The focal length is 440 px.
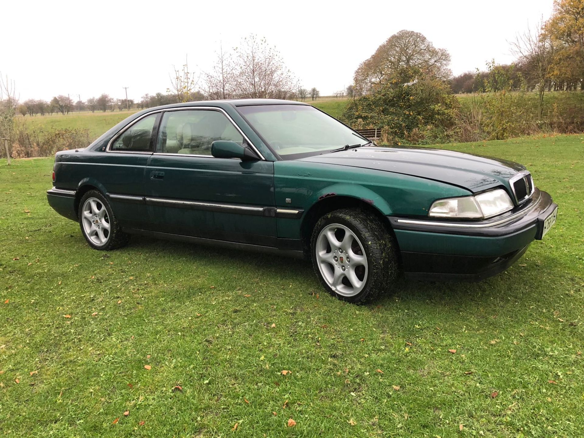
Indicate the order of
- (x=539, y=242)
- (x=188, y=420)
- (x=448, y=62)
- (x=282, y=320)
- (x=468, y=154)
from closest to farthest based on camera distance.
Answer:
(x=188, y=420) < (x=282, y=320) < (x=468, y=154) < (x=539, y=242) < (x=448, y=62)

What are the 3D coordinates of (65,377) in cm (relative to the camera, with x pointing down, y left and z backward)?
(93, 132, -258)

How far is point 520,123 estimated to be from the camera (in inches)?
752

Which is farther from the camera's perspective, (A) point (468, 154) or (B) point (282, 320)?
(A) point (468, 154)

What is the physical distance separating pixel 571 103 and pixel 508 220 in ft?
79.5

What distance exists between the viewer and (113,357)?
2.77 metres

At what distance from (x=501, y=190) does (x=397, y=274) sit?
939 millimetres

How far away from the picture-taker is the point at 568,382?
2.30 metres

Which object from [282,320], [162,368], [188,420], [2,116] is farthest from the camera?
[2,116]

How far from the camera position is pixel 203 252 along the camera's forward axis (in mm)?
4844

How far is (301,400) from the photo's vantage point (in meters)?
2.29

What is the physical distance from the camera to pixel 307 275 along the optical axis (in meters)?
4.02

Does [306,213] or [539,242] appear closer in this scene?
[306,213]

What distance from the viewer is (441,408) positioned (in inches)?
86.0

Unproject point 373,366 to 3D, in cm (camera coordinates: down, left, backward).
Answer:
(85, -47, -255)

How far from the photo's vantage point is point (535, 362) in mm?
2504

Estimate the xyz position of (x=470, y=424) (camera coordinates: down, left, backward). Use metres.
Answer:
(0.96, -0.83, -2.06)

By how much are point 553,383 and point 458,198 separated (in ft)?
3.88

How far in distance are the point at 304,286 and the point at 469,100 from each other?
20.9 meters

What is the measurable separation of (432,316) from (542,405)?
1.01 meters

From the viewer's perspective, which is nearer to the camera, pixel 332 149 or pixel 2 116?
pixel 332 149

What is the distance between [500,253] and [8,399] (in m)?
3.01

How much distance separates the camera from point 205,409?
2.26m
